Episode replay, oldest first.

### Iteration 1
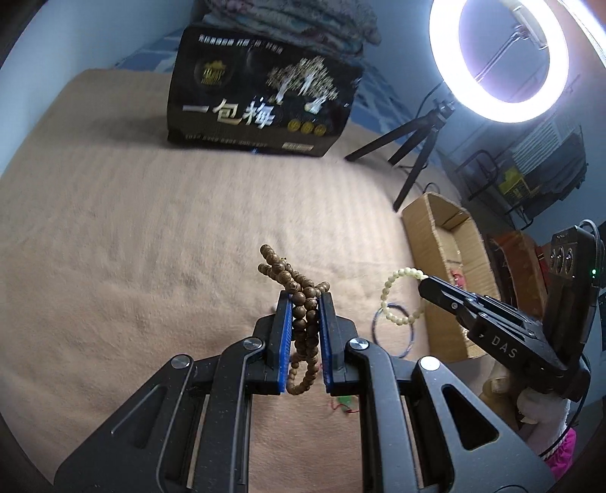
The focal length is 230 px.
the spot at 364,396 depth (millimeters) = 60
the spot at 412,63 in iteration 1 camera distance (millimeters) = 1152
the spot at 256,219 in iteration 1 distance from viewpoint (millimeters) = 251

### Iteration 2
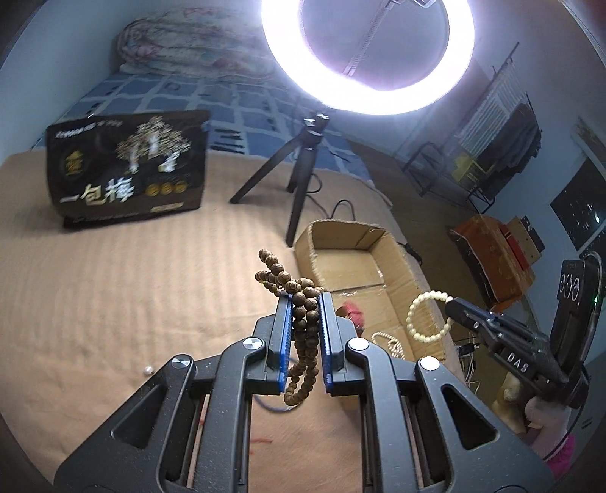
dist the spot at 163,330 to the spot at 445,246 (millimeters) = 1628
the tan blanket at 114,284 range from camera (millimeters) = 210
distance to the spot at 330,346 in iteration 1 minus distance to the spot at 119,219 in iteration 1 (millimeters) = -101
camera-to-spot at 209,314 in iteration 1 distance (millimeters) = 185
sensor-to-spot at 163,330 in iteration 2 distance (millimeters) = 213
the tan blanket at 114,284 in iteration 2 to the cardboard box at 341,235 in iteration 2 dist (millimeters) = 344
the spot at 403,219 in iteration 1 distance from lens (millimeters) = 367
